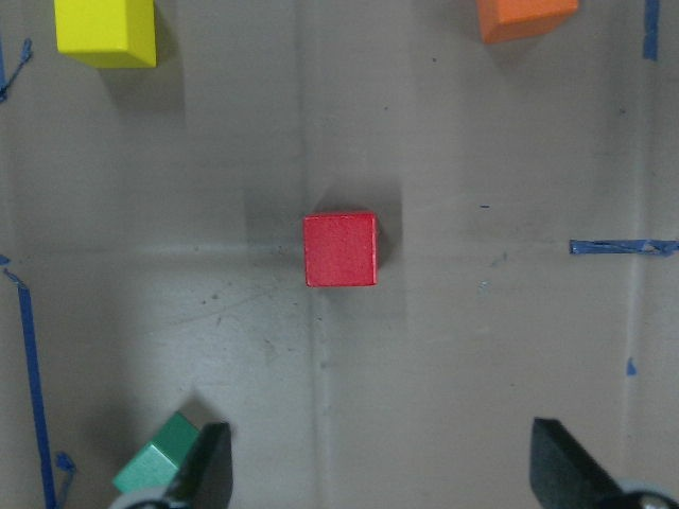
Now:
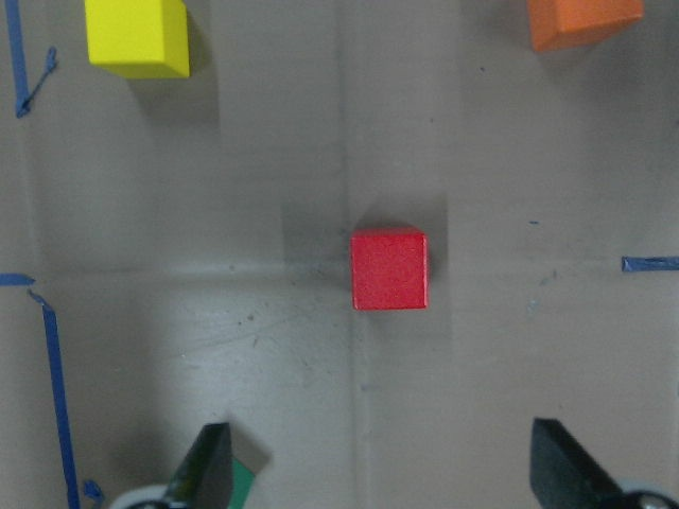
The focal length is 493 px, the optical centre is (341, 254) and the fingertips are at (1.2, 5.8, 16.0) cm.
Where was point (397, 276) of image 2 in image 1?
[348, 254]
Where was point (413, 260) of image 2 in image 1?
[363, 239]
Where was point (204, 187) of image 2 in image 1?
[170, 171]
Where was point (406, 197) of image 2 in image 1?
[363, 182]
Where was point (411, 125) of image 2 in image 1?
[366, 113]
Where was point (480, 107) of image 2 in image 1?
[432, 96]
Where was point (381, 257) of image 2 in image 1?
[333, 236]
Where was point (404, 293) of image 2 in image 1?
[355, 270]
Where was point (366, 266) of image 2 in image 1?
[318, 245]
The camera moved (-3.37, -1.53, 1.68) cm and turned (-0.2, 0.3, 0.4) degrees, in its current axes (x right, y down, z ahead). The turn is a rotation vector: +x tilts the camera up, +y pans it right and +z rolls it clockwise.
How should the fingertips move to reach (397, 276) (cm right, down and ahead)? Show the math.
In image 1: (348, 254)
Lens distortion: small
Corrected for the turn = (348, 254) rotated by (0.2, -0.3, -0.4) degrees = (345, 252)
Parallax in x = 345 − 397 = -52 px
Pixels from centre = 345 − 341 = 4 px
Depth = (focal length × move right − pixels from centre × move ahead) / parallax = (493 × (-3.37) − 4 × 1.68) / (-52) = (-1661.41 − 6.72) / (-52) = -1668.13 / (-52) = 32.1 cm
Right of the camera = (x − centre x) × depth / focal length = (397 − 341) × 32.1 / 493 = 3.6 cm
Down from the camera = (y − centre y) × depth / focal length = (276 − 254) × 32.1 / 493 = 1.4 cm
Offset = (right, down, depth) − fingertips = (3.6, 1.4, 32.1) − (1.2, 5.8, 16.0) = (2.4, -4.4, 16.1) cm
Between the fingers? no
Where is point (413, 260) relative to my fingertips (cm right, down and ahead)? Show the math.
In image 1: (363, 239)
Lens distortion: small
Corrected for the turn = (363, 239) rotated by (0.2, -0.3, -0.4) degrees = (360, 237)
Parallax in x = 360 − 413 = -53 px
Pixels from centre = 360 − 341 = 19 px
Depth = (focal length × move right − pixels from centre × move ahead) / parallax = (493 × (-3.37) − 19 × 1.68) / (-53) = (-1661.41 − 31.92) / (-53) = -1693.33 / (-53) = 31.9 cm
Right of the camera = (x − centre x) × depth / focal length = (413 − 341) × 31.9 / 493 = 4.7 cm
Down from the camera = (y − centre y) × depth / focal length = (260 − 254) × 31.9 / 493 = 0.4 cm
Offset = (right, down, depth) − fingertips = (4.7, 0.4, 31.9) − (1.2, 5.8, 16.0) = (3.5, -5.4, 15.9) cm
Between the fingers? no
